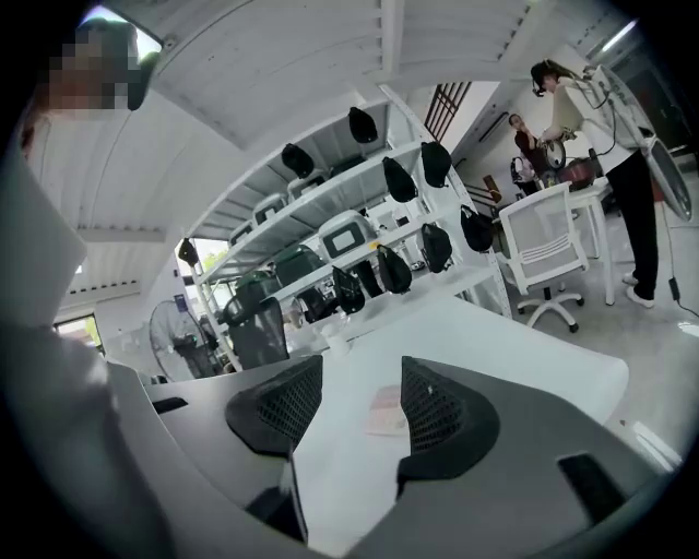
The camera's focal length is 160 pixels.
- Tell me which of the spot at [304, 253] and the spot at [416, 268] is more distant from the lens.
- The spot at [416, 268]
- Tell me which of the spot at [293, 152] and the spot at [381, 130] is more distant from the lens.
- The spot at [381, 130]
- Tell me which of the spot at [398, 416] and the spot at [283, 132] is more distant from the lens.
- The spot at [283, 132]
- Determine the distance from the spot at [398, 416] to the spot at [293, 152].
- ~119.3 cm
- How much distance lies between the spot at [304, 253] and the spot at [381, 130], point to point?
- ~120.0 cm
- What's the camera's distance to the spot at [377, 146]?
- ~128.5 cm
